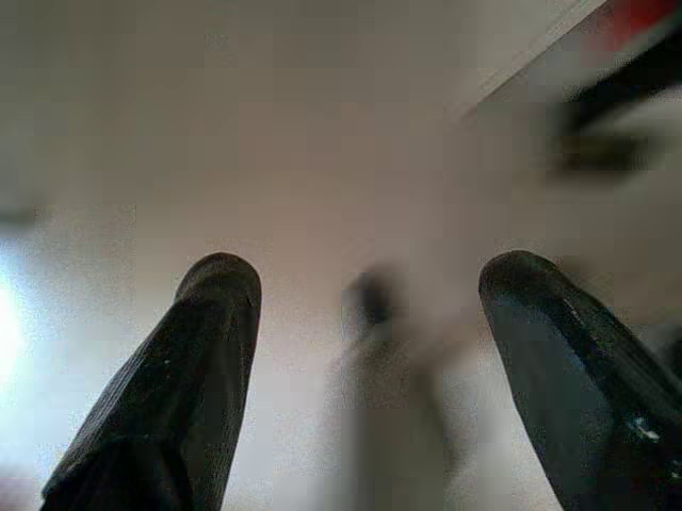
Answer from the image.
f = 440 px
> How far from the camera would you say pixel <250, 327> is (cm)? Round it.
9
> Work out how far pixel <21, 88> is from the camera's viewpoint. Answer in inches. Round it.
30
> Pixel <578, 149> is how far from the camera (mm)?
712
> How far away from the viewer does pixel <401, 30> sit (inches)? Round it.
28
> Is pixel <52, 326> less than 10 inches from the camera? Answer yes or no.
no
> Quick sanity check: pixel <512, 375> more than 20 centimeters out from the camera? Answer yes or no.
no
